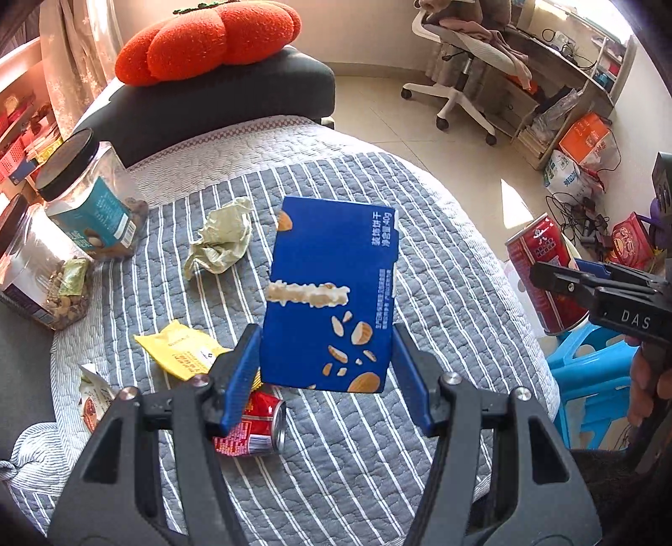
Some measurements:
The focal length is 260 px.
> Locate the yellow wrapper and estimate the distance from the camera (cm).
[181, 350], 20.6 centimeters
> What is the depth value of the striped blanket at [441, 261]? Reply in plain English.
30.6 centimeters, roughly.
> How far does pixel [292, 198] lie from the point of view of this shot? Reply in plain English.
It's roughly 12.2 centimeters from the lens.
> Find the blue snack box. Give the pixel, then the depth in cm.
[331, 294], 11.3 centimeters
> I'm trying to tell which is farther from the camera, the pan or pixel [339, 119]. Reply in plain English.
I can't find the pan in this picture.
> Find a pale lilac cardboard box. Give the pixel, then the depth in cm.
I can't find the pale lilac cardboard box in this picture.
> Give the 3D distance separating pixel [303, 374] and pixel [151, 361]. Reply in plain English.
About 21.4 centimeters, straight-line.
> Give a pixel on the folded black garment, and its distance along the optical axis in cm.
I'd need a view that shows the folded black garment, and this one doesn't.
